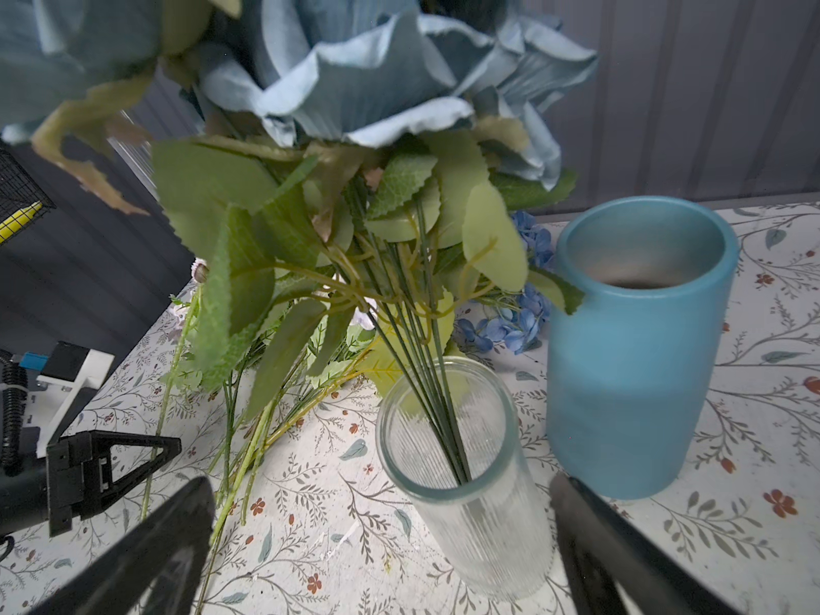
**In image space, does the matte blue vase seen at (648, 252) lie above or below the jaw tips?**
above

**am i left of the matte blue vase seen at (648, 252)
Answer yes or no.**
yes

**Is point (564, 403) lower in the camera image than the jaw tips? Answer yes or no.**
no

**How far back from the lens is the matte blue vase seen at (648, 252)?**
approx. 200 millimetres

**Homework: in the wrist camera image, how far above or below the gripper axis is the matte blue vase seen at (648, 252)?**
20 millimetres up

